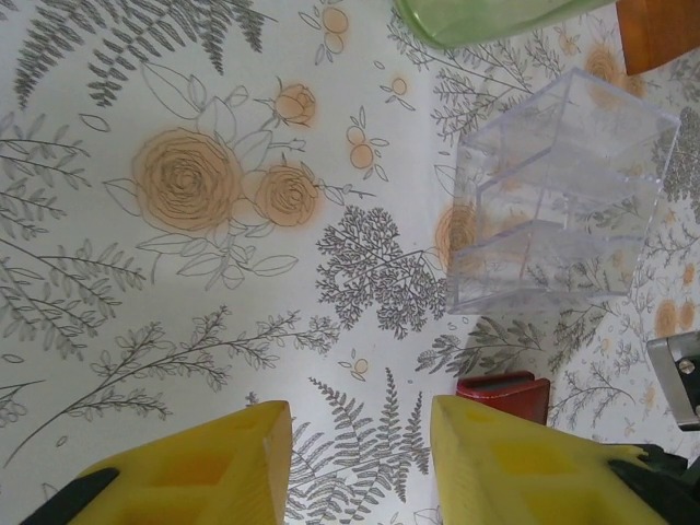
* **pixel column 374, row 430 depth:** 0.22 meters
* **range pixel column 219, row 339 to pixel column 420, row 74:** 0.16 meters
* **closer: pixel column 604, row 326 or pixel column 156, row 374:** Pixel column 156, row 374
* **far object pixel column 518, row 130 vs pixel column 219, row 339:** Pixel column 518, row 130
